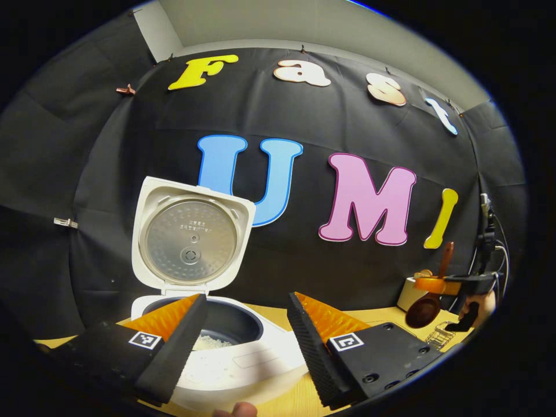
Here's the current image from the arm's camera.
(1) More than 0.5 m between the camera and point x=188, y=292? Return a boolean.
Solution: false
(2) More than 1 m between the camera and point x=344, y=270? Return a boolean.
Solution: false
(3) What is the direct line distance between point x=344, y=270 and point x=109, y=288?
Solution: 0.909 m
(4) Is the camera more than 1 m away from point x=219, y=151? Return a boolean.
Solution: false
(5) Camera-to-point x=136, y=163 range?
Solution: 0.533 m
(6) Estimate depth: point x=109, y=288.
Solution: 0.437 m
